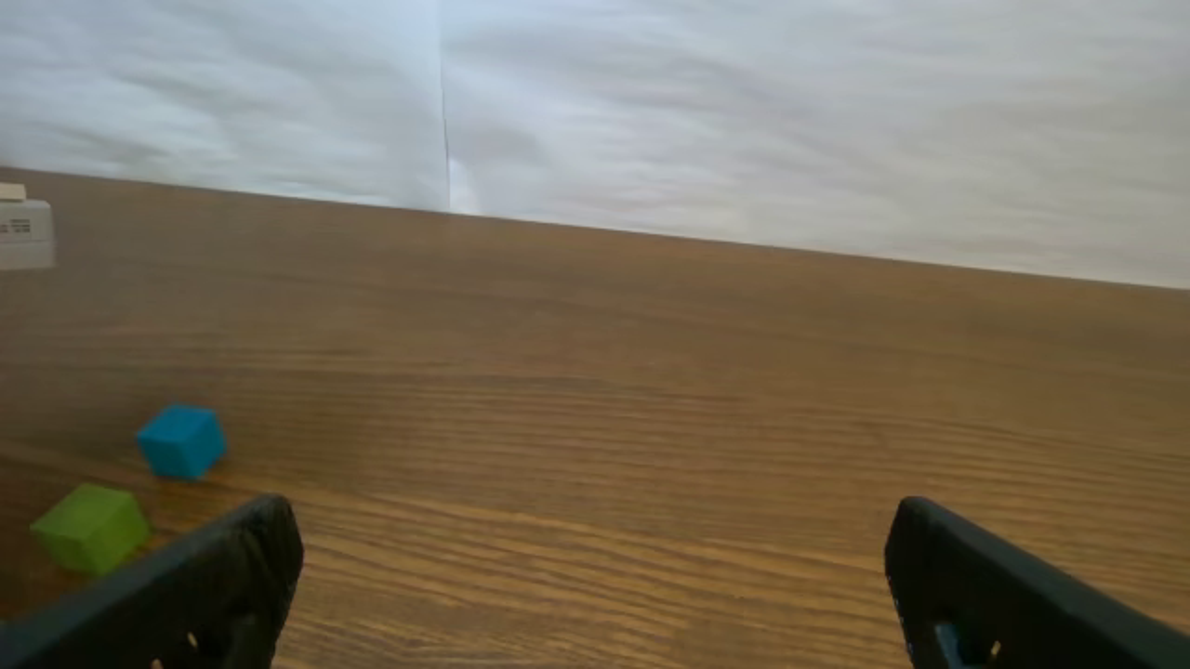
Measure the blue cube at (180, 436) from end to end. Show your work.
True span ≈ 4.3 cm
Edge pixels: (166, 408), (200, 476)
Span in the image = √((200 - 166)² + (476 - 408)²) = 76 px
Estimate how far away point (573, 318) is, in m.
0.48
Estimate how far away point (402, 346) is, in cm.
43.8
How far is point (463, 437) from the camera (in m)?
0.36
